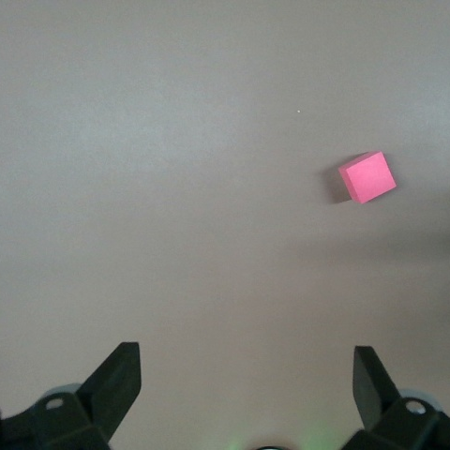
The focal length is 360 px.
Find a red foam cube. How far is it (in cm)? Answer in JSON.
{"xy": [367, 178], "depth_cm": 54.6}
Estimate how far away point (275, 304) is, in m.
0.652
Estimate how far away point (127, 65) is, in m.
0.569
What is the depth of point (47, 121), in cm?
58.6
